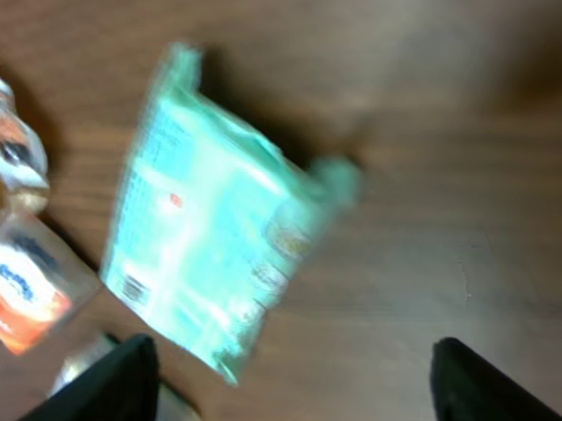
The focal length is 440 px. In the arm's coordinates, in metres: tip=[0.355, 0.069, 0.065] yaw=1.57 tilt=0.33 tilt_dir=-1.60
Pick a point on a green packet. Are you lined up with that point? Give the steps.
Green packet: pixel (224, 213)
Going straight down, the gripper lands at: (373, 215)
Error right in the picture ≈ -0.045 m
Error up in the picture ≈ 0.006 m
Picture right, in the arm's axes = (cos(yaw), sin(yaw)) = (cos(1.57), sin(1.57)) = (0.001, 1.000)
Picture up, in the arm's axes = (-sin(yaw), cos(yaw)) = (-1.000, 0.001)
Move = error right * picture right + error up * picture up = -0.045 * (0.001, 1.000) + 0.006 * (-1.000, 0.001) = (-0.006, -0.045) m
Target = tip + move = (0.355, 0.069) + (-0.006, -0.045) = (0.349, 0.024) m
Length of the move = sqrt((-0.006)^2 + (-0.045)^2) = 0.045 m
Lined up (within 0.02 m)? 0.045 >= 0.02, so no
